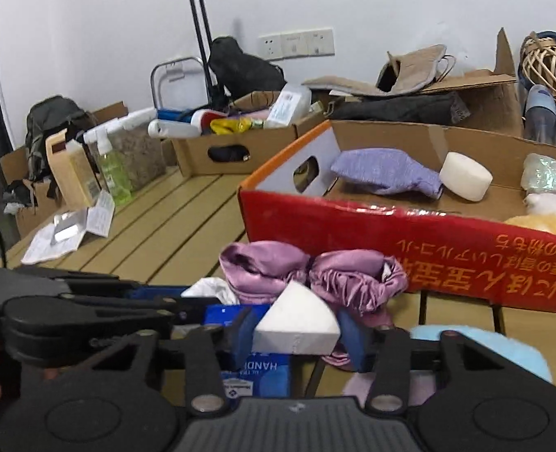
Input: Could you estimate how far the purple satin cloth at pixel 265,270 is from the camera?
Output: 18.1cm
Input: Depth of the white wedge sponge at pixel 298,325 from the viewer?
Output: 14.4cm
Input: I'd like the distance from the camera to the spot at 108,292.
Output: 18.1cm
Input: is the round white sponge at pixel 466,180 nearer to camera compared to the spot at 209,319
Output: no
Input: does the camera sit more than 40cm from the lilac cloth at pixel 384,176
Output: no
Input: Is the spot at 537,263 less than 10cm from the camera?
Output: no
